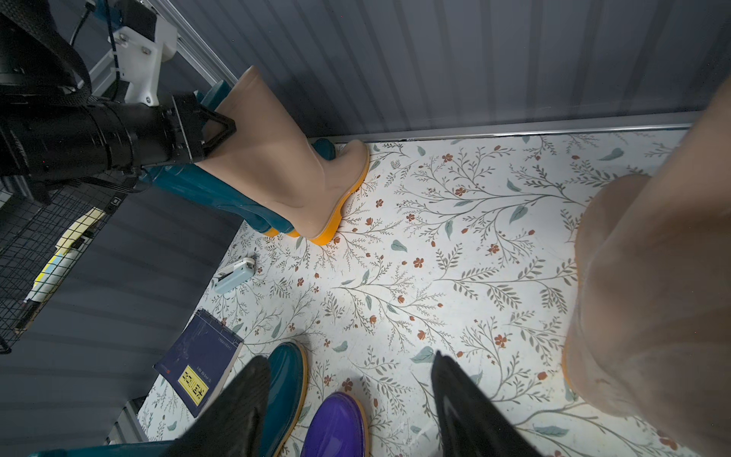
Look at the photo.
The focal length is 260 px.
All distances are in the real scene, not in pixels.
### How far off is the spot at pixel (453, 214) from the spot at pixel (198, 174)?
39.8 cm

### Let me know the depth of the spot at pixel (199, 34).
57.9 cm

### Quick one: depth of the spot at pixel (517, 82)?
39.5 cm

